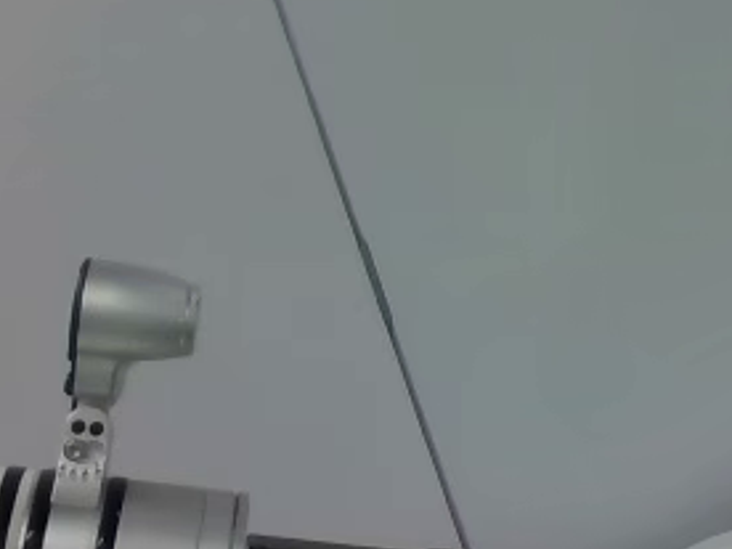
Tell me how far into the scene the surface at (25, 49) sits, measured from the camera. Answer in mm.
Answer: Roughly 814 mm.
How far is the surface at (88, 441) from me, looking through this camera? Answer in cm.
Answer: Roughly 52.9 cm.
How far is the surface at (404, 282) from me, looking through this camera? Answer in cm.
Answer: Roughly 87.9 cm.
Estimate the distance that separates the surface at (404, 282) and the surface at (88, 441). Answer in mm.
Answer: Roughly 370 mm.
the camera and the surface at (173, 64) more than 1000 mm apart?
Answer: No.
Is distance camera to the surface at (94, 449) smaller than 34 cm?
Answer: No.
